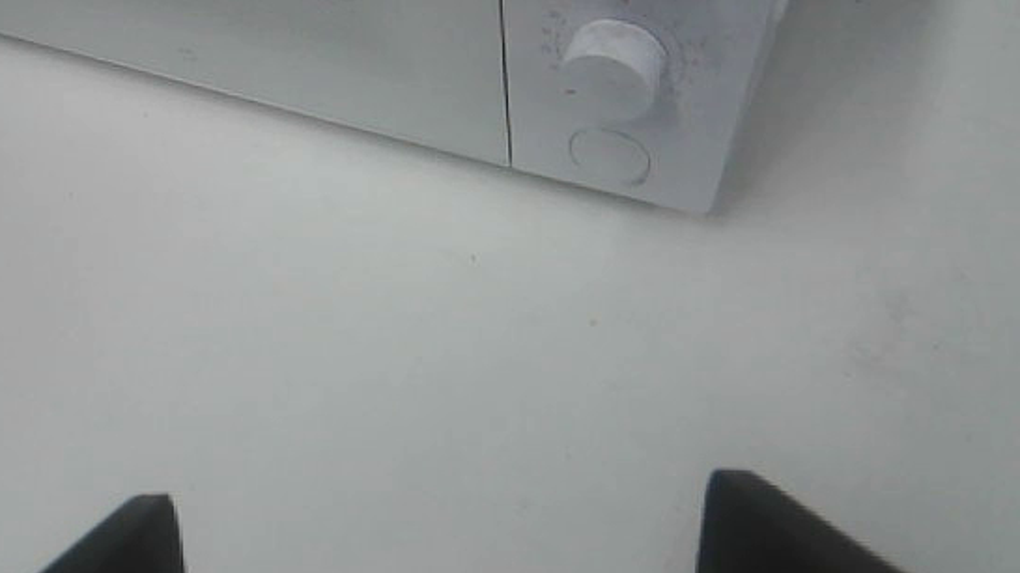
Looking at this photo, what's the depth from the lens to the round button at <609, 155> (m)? 0.403 m
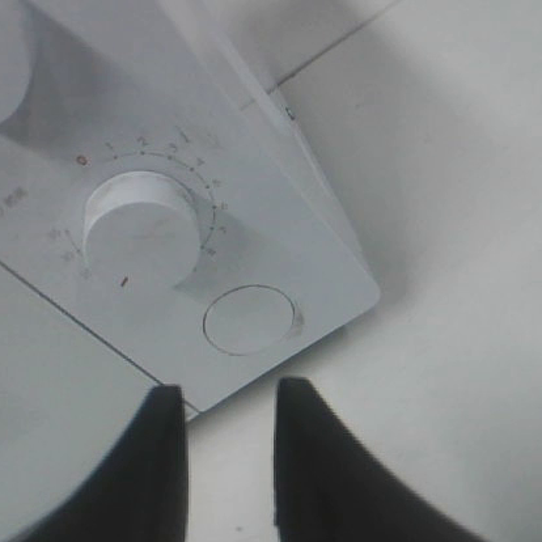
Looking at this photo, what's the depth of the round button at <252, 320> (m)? 0.247 m
